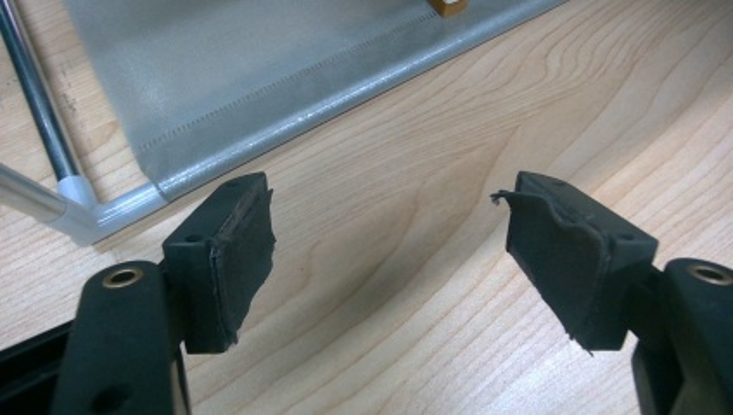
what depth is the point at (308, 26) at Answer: 0.19 m or so.
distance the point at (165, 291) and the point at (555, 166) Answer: Estimated: 0.16 m.
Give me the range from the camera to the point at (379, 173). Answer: It's 0.17 m away.
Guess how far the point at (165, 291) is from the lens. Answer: Roughly 0.07 m from the viewpoint.
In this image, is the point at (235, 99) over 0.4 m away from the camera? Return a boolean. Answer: false
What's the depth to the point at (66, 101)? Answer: It's 0.17 m away.
